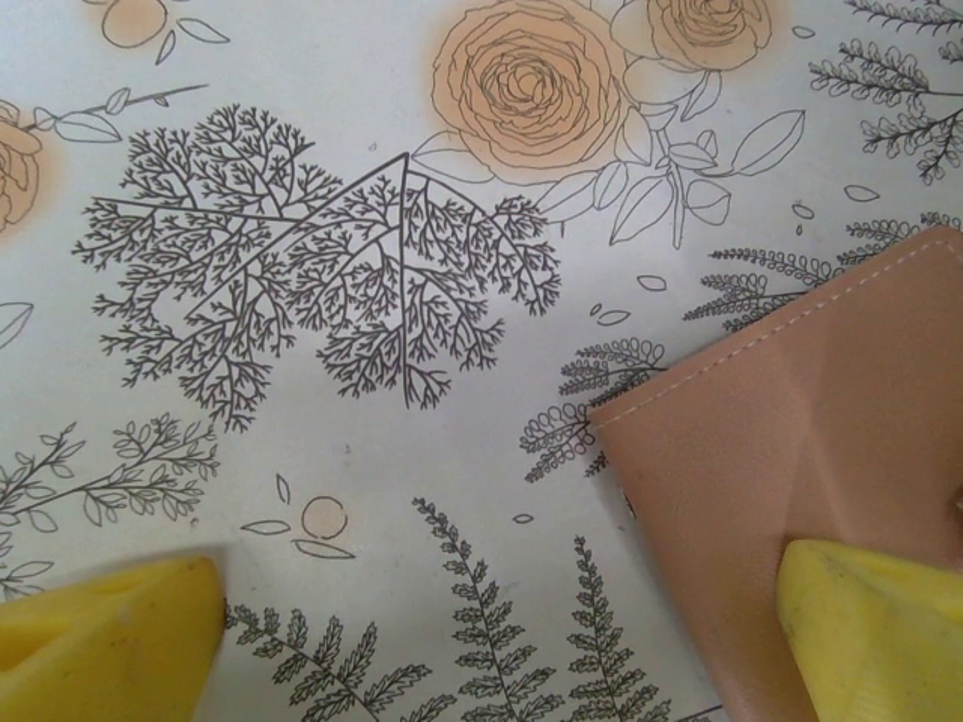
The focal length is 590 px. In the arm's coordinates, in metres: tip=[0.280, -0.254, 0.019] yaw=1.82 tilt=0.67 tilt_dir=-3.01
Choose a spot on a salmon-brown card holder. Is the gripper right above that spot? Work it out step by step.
Salmon-brown card holder: at (814, 424)
Spot straight below the gripper: (495, 572)
Gap right in the picture: about 0.051 m
Gap up in the picture: about 0.023 m
Picture right, in the arm's axes = (cos(yaw), sin(yaw)) = (cos(1.82), sin(1.82)) = (-0.247, 0.969)
Picture up, in the arm's axes = (-sin(yaw), cos(yaw)) = (-0.969, -0.247)
Move = gap right * picture right + gap up * picture up = 0.051 * (-0.247, 0.969) + 0.023 * (-0.969, -0.247) = (-0.035, 0.044) m
Goal = tip + move = (0.280, -0.254) + (-0.035, 0.044) = (0.245, -0.210) m
Length of the move = sqrt((-0.035)^2 + 0.044^2) = 0.056 m
Lined up (within 0.02 m)? 0.056 >= 0.02, so no
